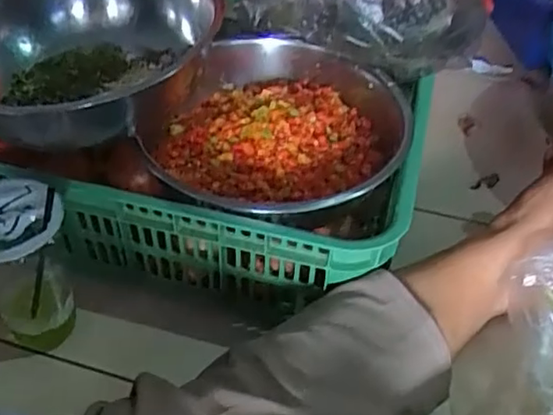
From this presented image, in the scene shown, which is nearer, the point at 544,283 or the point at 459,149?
the point at 544,283

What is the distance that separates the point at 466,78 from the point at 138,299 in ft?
1.715

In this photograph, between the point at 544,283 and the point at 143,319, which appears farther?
the point at 143,319

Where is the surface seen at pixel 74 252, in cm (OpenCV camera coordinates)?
(-19.8, 4.4, 58.9)

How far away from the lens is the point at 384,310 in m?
0.496

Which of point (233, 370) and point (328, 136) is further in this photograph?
point (328, 136)

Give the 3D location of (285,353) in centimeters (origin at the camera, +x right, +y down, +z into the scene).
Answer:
(0.6, 10.8, 45.6)

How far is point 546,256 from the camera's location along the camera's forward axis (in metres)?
0.515

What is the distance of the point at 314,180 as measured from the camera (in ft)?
1.798

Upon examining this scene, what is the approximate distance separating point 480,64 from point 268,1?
36.0 cm

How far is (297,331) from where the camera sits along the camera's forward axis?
477mm

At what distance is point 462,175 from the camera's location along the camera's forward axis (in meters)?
0.715

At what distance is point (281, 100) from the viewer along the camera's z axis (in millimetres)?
580

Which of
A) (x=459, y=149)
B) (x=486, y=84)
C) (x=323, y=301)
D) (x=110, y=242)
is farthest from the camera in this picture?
(x=486, y=84)

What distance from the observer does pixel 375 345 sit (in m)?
0.475

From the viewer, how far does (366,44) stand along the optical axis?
23.10 inches

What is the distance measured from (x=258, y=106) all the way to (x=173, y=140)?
0.290ft

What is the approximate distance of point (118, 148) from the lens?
58.2 cm

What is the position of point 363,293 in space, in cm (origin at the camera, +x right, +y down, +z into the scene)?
(7.1, 7.0, 50.6)

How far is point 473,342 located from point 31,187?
40.7 cm

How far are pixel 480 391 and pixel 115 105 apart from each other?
14.74 inches

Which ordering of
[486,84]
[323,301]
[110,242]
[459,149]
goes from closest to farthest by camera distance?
[323,301], [110,242], [459,149], [486,84]

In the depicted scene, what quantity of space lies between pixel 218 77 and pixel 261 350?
1.010 feet
